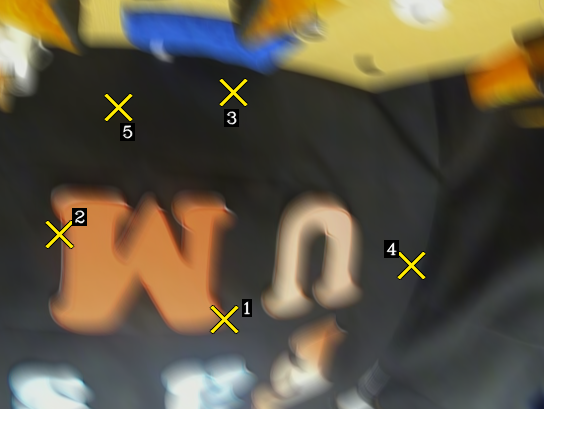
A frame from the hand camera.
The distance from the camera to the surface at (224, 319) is 684mm.
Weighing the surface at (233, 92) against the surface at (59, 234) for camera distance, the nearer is the surface at (59, 234).
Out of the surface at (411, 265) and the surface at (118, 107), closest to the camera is the surface at (118, 107).
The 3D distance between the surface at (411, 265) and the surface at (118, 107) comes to 1064mm.
